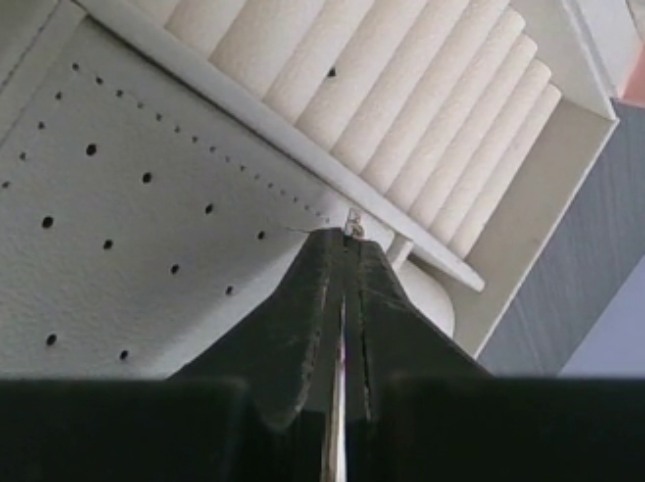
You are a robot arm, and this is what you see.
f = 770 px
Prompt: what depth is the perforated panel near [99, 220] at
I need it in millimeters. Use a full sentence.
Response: The perforated panel near [99, 220] appears at a camera distance of 115 mm.

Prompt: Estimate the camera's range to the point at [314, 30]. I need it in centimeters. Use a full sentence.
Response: The point at [314, 30] is at a depth of 13.9 cm.

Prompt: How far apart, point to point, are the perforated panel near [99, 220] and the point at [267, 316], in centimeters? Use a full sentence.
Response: The perforated panel near [99, 220] and the point at [267, 316] sit about 3.2 cm from each other.

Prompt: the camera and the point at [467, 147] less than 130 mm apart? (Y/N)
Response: N

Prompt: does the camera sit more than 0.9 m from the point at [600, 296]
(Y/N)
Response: N

